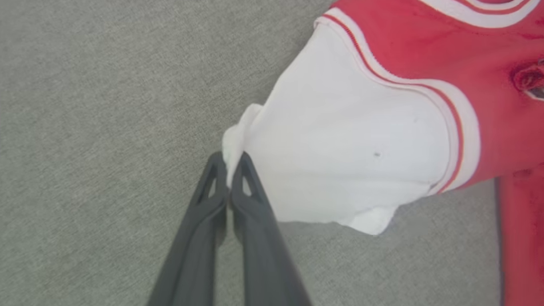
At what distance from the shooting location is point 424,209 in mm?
188

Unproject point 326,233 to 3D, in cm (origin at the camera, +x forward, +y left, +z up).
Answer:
(17.6, -3.3, -4.8)

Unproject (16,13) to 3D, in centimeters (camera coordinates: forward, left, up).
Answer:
(18.6, 19.6, 10.7)

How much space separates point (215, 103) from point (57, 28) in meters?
0.13

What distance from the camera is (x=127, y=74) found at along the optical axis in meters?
0.18

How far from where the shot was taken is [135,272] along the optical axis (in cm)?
15.9

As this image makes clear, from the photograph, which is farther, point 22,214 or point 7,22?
point 7,22

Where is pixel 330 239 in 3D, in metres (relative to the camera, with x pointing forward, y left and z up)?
(0.176, -0.035, -0.052)

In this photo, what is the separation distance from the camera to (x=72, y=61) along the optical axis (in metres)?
0.18

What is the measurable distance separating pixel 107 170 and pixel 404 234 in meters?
0.19

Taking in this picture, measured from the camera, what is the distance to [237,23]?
7.60 inches

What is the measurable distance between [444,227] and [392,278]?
0.05 metres

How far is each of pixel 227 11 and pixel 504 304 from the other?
270 millimetres

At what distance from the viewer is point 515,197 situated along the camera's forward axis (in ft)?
0.64

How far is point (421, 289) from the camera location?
18.3cm

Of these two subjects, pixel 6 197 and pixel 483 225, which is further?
pixel 483 225

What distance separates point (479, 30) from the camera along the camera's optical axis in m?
0.21

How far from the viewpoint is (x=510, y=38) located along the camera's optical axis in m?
0.21

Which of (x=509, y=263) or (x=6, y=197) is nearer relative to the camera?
(x=6, y=197)

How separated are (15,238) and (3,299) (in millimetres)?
36

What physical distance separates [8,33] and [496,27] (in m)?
0.36
